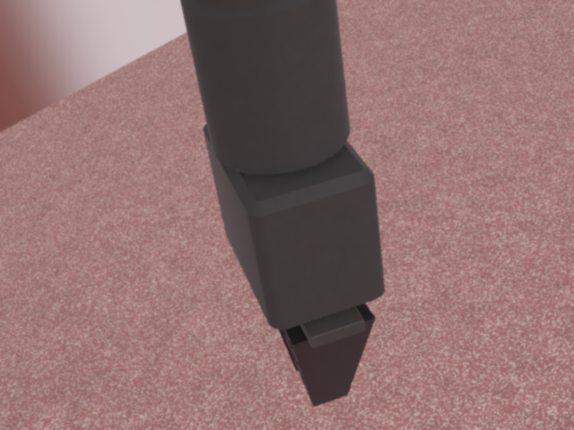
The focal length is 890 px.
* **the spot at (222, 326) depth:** 2.26 m
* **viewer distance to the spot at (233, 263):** 2.50 m
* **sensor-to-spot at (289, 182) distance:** 0.32 m
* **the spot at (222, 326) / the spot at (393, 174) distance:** 0.76 m
